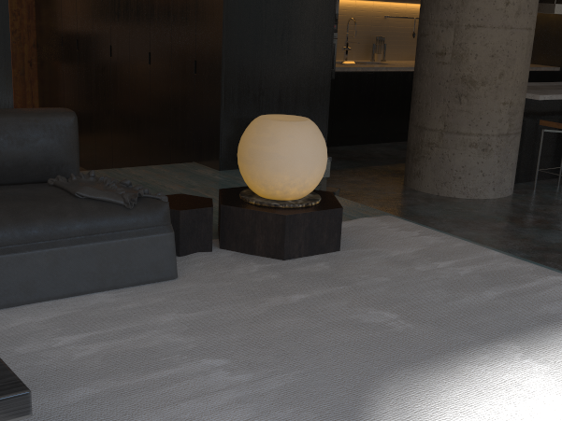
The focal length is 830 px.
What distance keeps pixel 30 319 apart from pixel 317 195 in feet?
5.68

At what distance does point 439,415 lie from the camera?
2.55 meters

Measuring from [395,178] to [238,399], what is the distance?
607 centimetres

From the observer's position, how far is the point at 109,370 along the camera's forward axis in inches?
109

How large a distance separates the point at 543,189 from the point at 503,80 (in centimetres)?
143

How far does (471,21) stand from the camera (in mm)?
7380

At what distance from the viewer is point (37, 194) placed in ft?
11.5

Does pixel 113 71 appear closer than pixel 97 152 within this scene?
Yes

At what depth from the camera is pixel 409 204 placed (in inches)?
290

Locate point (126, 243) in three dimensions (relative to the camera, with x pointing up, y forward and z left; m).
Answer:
(-0.14, 3.53, 0.65)

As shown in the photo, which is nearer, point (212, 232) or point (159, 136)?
point (212, 232)

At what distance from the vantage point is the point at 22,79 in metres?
8.85

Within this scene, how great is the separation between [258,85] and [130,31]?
1507 mm

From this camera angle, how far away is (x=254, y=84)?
615cm

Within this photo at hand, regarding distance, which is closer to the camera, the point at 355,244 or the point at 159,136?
the point at 355,244

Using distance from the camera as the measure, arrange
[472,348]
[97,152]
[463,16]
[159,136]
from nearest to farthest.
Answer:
[472,348], [159,136], [463,16], [97,152]

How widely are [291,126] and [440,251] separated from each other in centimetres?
104

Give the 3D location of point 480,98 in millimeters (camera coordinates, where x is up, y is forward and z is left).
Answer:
(1012, 7518, -1802)

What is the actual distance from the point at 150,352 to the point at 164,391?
1.01 ft

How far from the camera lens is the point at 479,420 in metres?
2.54

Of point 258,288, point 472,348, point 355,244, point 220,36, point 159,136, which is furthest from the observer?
point 159,136

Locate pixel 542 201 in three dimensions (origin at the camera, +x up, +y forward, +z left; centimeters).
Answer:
(9, 779, -248)

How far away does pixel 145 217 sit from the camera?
11.7 ft
